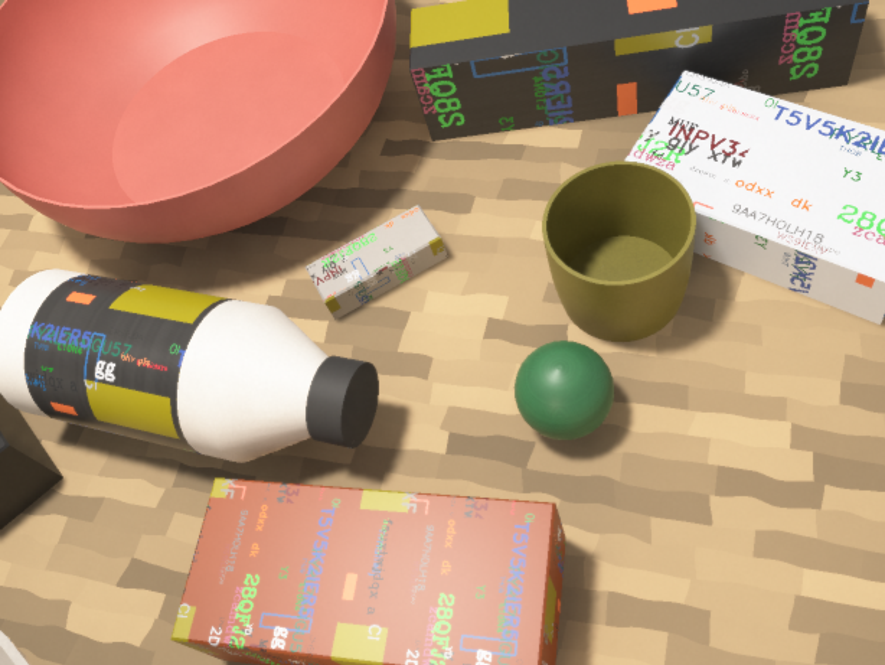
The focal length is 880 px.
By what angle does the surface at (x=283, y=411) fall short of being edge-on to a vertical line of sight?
36 degrees

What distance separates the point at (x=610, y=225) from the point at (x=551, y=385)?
8.4cm

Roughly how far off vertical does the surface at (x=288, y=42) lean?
89 degrees

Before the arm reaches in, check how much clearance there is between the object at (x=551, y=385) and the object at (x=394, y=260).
6.7cm

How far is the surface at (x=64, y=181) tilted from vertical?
47 degrees

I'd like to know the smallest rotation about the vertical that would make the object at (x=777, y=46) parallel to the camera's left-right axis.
0 degrees

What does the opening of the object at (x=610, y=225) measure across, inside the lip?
4.8cm

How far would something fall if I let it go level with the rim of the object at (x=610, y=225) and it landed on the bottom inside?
4.0cm

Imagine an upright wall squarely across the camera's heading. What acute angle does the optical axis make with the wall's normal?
58 degrees

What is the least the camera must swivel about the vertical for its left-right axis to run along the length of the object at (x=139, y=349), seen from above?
17 degrees

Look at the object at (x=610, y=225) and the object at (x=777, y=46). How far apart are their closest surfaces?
6.0cm

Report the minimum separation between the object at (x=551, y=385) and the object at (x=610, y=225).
1.2cm

